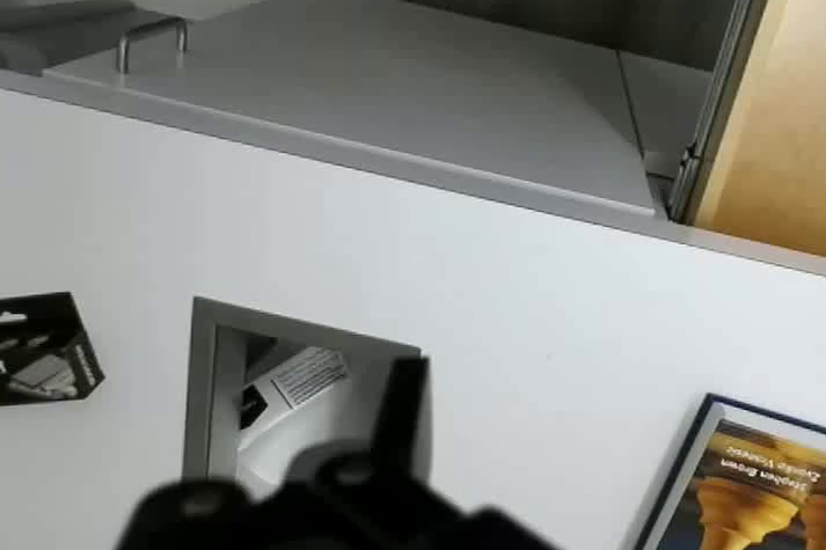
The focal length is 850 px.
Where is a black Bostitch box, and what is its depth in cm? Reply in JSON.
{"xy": [14, 358], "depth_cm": 60.5}
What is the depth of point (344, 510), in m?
0.107
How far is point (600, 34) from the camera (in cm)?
134.3
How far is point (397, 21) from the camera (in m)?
1.091
